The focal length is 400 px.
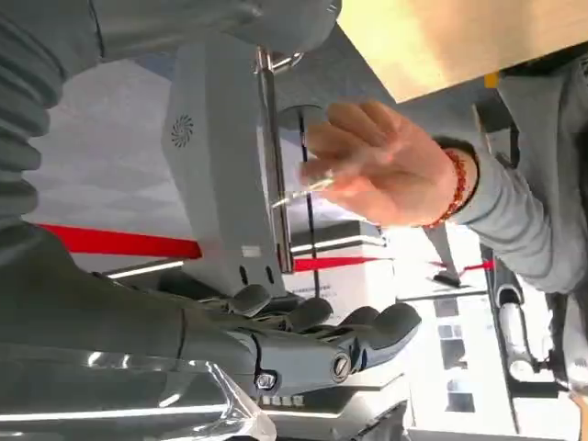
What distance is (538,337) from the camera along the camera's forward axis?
5.288 feet

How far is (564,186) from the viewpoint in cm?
53.9

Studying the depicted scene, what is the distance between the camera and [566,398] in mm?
1478

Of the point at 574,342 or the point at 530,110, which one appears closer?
the point at 530,110

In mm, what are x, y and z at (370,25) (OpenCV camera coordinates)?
(72, -184, 373)

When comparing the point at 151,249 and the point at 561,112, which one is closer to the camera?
the point at 561,112

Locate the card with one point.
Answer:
[304,190]

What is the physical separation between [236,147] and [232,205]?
0.584 feet

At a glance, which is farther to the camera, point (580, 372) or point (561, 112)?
point (580, 372)

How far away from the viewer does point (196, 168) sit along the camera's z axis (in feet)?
3.46

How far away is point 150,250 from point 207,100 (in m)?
0.44

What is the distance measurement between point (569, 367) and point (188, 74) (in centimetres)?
167.7

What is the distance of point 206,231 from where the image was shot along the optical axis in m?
1.02

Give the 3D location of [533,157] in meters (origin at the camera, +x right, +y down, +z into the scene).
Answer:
(0.339, -0.089, 0.554)

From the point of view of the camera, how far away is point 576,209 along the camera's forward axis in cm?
54.6

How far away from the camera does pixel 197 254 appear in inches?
40.29

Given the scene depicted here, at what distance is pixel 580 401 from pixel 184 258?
4.893 feet

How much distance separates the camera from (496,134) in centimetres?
257.8
